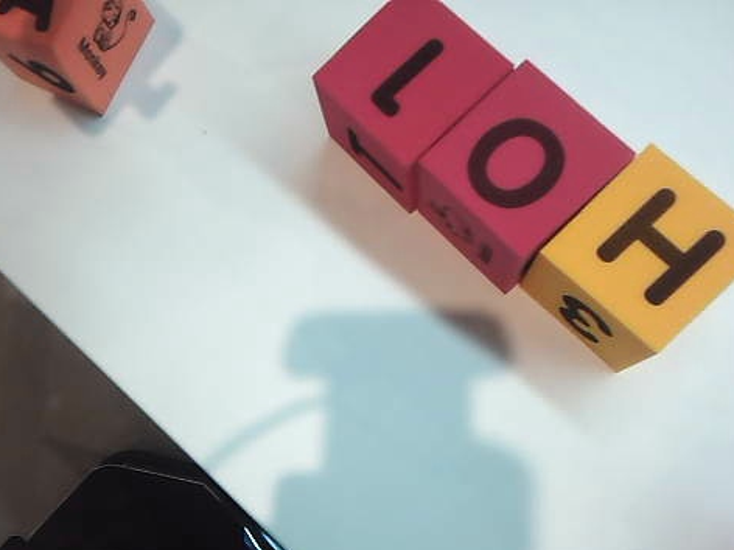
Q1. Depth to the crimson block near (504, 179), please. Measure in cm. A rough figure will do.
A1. Maybe 24 centimetres.

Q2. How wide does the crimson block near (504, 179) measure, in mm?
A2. I'd say 64 millimetres.

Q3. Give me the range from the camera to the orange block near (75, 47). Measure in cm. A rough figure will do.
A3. Close to 29 centimetres.

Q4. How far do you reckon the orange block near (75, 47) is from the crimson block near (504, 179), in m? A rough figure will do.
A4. Close to 0.18 metres.

